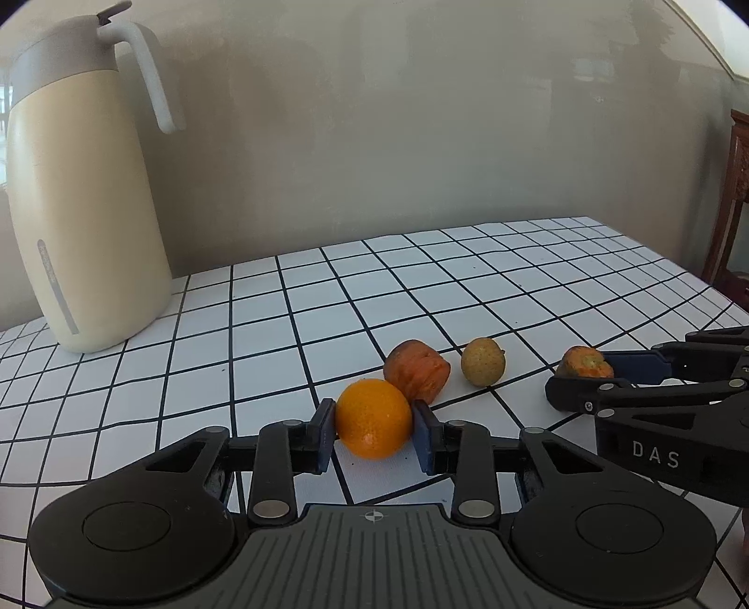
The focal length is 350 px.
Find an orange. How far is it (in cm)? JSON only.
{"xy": [373, 418], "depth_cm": 13.4}
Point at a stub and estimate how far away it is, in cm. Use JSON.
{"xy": [584, 362], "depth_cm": 16.7}
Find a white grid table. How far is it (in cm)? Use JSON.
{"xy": [290, 328], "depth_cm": 24.5}
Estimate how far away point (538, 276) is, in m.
0.305
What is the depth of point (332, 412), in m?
0.137
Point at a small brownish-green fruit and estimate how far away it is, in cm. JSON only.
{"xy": [483, 361], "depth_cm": 18.1}
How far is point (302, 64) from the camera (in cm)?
27.9
